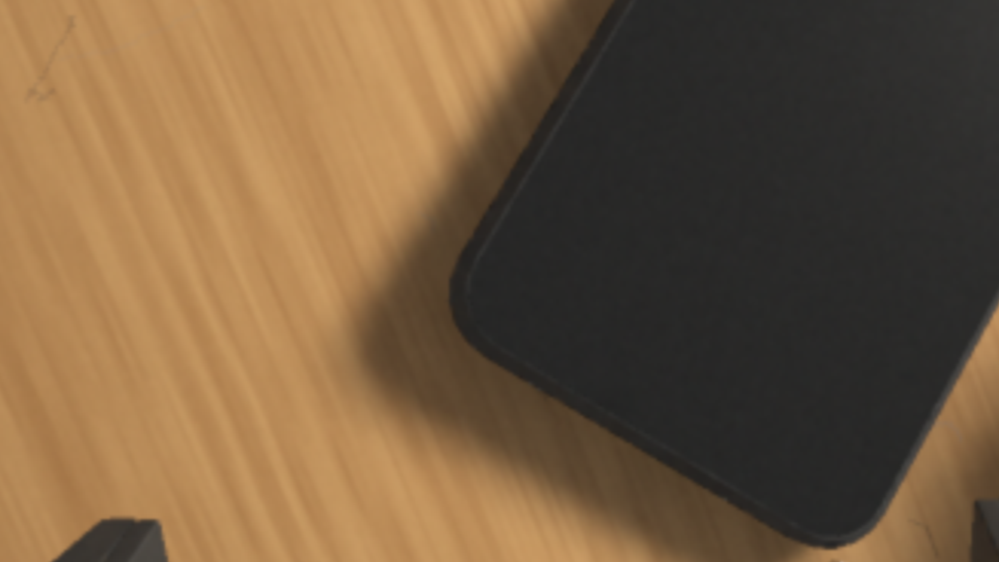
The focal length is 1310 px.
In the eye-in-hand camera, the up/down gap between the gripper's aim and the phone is three centimetres up.
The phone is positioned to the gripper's right.
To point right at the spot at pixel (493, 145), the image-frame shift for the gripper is up.
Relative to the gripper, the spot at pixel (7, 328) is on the left.
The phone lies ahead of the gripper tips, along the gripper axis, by nine centimetres.
